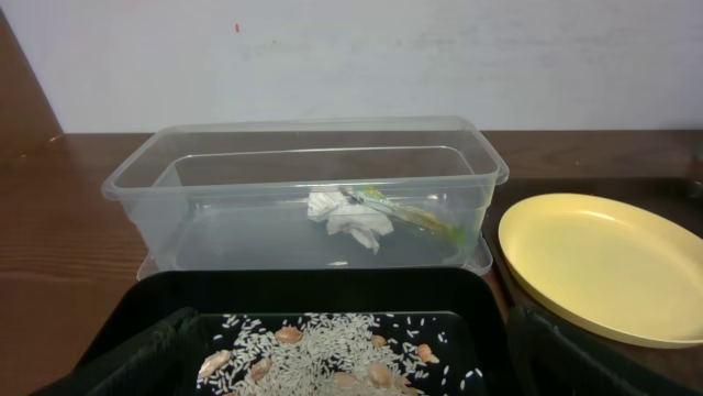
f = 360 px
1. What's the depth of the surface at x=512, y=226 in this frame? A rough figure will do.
In this image, the depth of the surface at x=512, y=226 is roughly 35 centimetres.
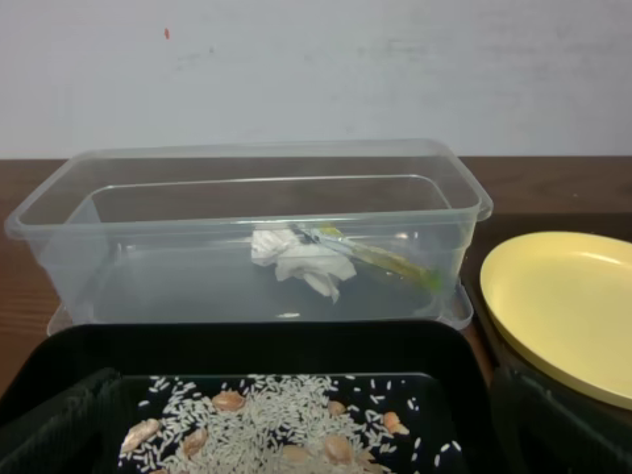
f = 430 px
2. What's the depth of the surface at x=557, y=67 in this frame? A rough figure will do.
In this image, the depth of the surface at x=557, y=67 is roughly 53 centimetres.
